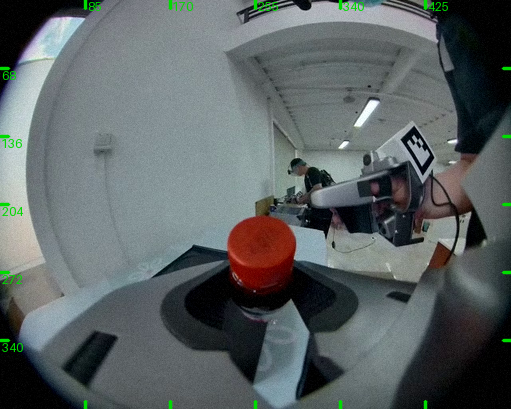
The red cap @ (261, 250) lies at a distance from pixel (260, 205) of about 1.67 meters.
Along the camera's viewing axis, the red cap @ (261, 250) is 0.07 meters out.
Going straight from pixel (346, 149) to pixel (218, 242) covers 6.03 meters.
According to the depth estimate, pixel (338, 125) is 2.97 meters from the camera.
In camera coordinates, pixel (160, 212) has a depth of 0.55 meters.
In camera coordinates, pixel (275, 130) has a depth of 2.85 meters.
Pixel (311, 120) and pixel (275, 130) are 1.25 meters apart.
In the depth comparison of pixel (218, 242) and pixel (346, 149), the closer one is pixel (218, 242).
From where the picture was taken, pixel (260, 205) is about 1.74 meters away.
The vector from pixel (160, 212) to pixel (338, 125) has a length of 4.63 meters.
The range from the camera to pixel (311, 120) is 2.99 meters.
